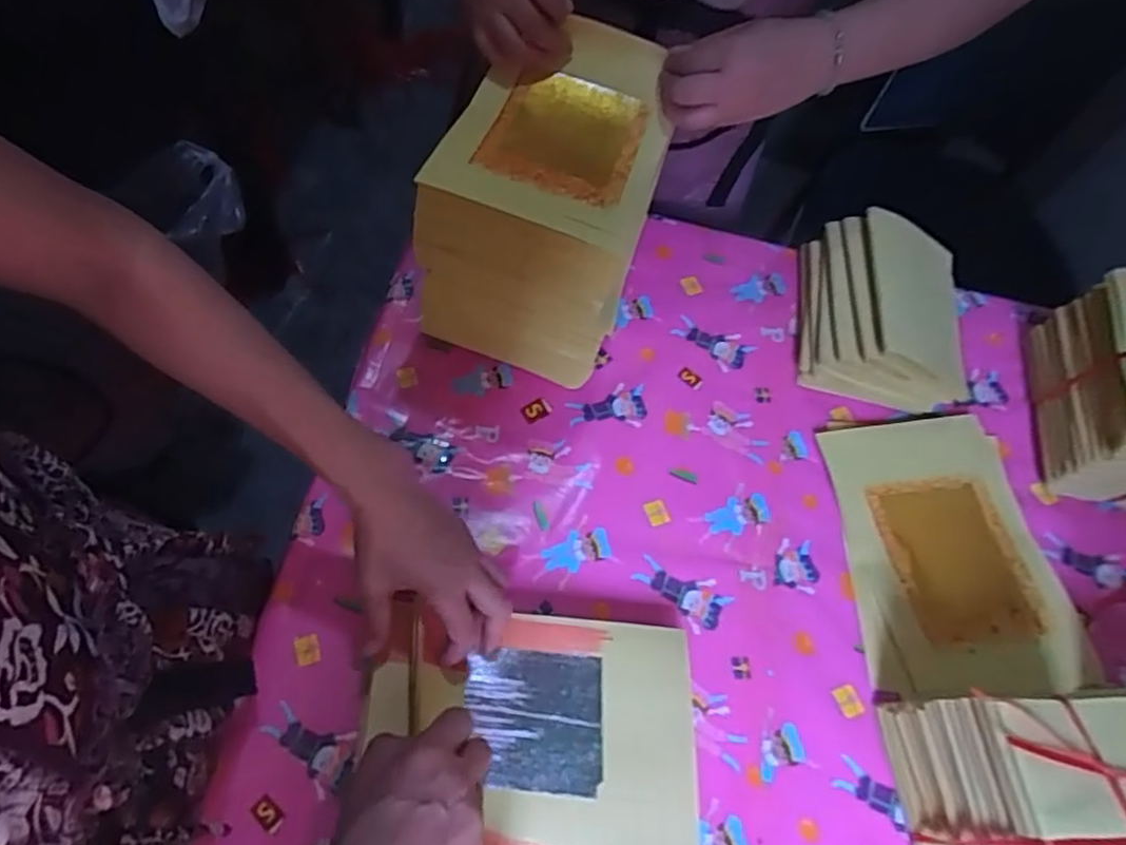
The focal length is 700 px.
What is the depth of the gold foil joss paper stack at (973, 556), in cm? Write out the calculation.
Opposite edges: (925, 418), (990, 696)
Real size ≈ 24.5 cm
Size in pixels = √((990 − 925)² + (696 − 418)²) = 285 px
Depth = focal length × real size ÷ size in pixels = 700 × 24.5 ÷ 285 = 60.2 cm
